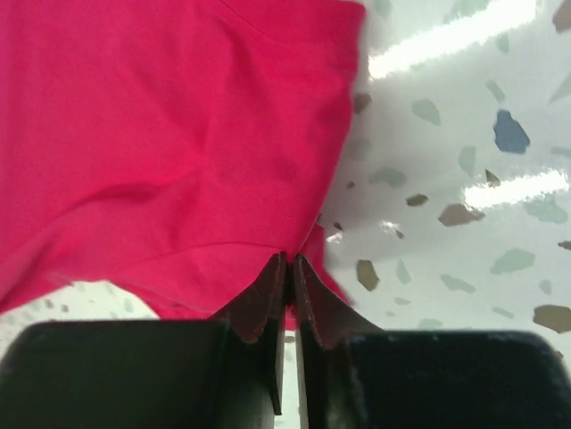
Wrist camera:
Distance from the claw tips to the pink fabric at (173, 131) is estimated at 12 cm.
